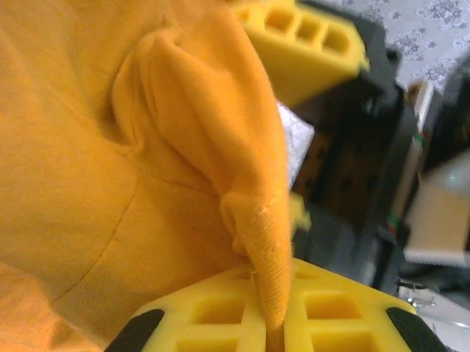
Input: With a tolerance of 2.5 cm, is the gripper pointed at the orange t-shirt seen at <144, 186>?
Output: Nope.
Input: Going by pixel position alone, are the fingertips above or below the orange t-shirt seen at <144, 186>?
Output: Below.
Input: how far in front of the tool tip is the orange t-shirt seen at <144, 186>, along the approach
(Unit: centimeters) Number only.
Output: 3.9
